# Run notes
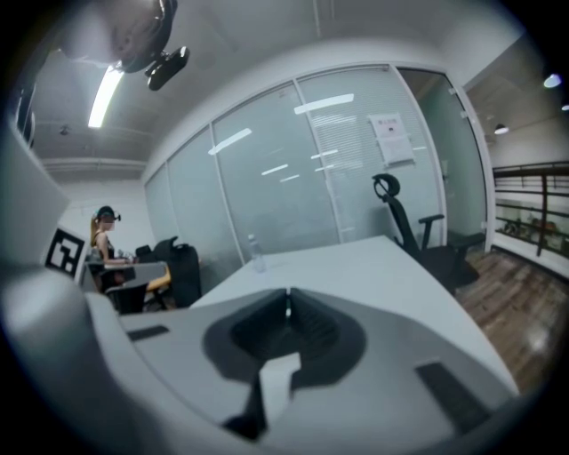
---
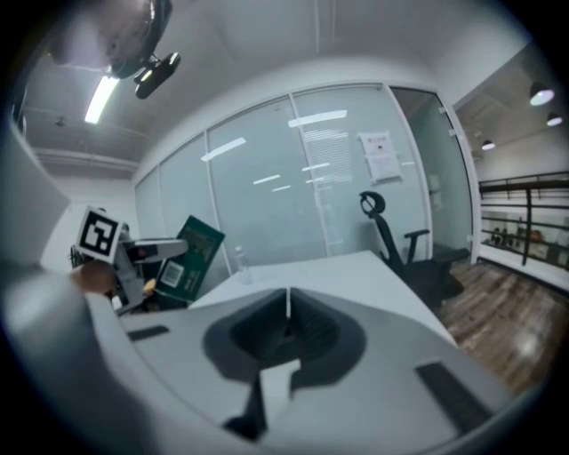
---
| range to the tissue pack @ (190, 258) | 21.0 cm |
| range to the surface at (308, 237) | 120.9 cm |
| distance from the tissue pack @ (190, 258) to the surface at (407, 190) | 156.1 cm |
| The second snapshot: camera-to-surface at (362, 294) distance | 43.6 cm |
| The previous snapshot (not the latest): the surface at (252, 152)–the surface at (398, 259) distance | 144.6 cm |
